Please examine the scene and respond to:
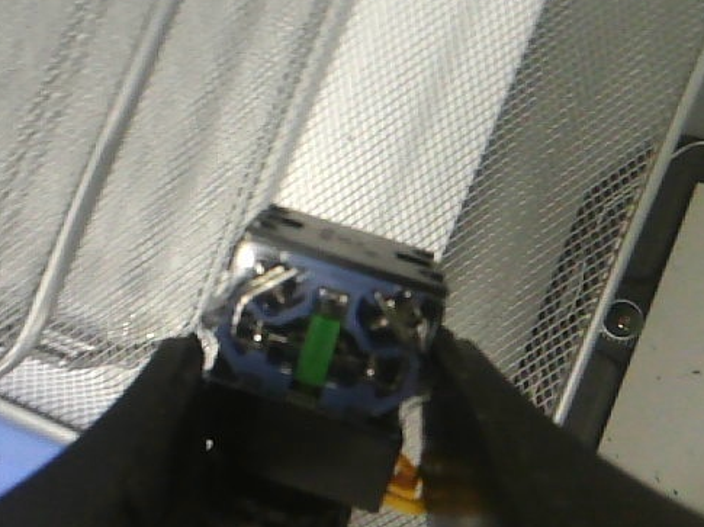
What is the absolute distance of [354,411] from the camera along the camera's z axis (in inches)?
4.56

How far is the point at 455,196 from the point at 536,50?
8.0 cm

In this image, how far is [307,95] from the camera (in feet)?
1.140

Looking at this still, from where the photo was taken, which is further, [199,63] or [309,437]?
[199,63]

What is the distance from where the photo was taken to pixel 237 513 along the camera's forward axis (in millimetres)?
114

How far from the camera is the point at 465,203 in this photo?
1.134 ft

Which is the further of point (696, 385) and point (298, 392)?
point (696, 385)

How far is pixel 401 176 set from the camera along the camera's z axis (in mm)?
347

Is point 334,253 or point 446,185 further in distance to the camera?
point 446,185

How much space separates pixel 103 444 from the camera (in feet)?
0.281

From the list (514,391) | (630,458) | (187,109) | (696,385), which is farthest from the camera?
(630,458)

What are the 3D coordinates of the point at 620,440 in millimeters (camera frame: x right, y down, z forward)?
(312, 205, 866)

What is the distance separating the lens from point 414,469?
130 mm

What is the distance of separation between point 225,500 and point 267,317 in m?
0.030

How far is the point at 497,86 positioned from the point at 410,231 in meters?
0.082

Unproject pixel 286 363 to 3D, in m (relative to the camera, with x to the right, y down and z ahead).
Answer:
(-0.011, 0.016, 0.115)

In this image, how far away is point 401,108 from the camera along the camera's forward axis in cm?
34.6

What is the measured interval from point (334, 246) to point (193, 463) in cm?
4.1

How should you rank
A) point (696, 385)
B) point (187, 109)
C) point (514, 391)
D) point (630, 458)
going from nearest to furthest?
point (514, 391)
point (187, 109)
point (696, 385)
point (630, 458)

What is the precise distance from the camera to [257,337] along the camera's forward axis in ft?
0.379

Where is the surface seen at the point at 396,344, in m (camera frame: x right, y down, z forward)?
(0.007, 0.013, 0.115)

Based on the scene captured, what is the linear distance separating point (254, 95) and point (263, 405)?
25.7 cm
